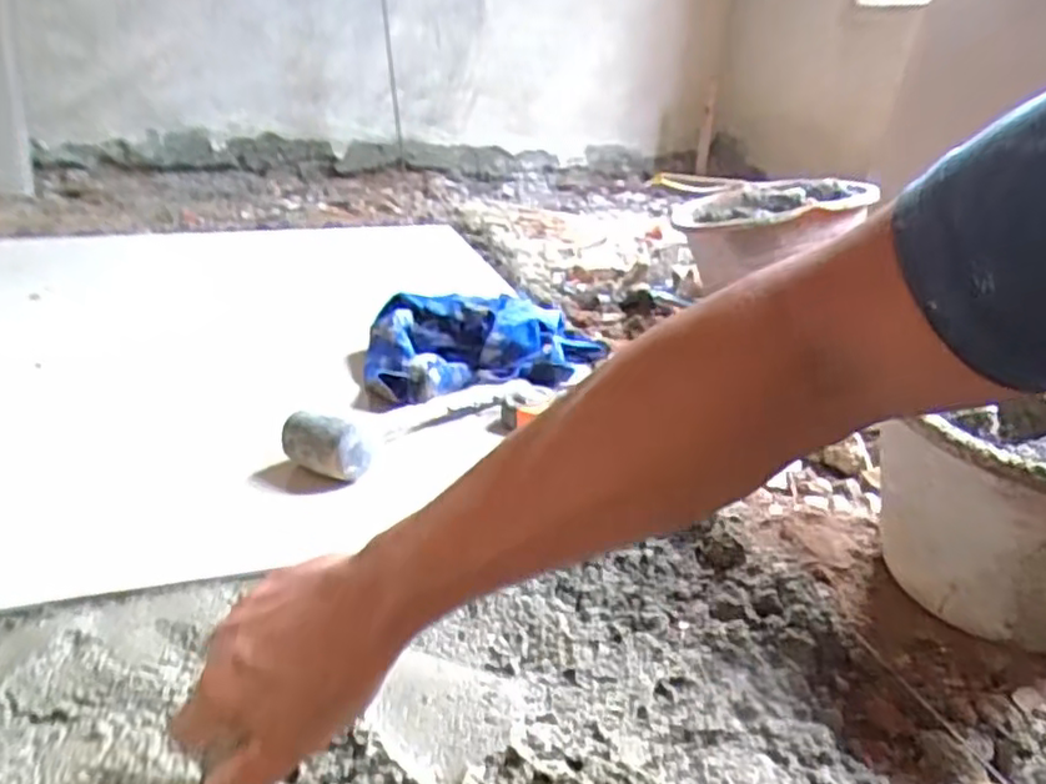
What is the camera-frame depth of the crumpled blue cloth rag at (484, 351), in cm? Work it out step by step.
Edges: (365, 350), (607, 348)
Real span across the view ≈ 30.7 cm
Span in pixels = √((607 − 365)² + (350 − 348)²) = 242 px
Focal length ≈ 770 px
Depth = focal length × real span / span in pixels = 770 × 30.7 / 242 = 97.7 cm
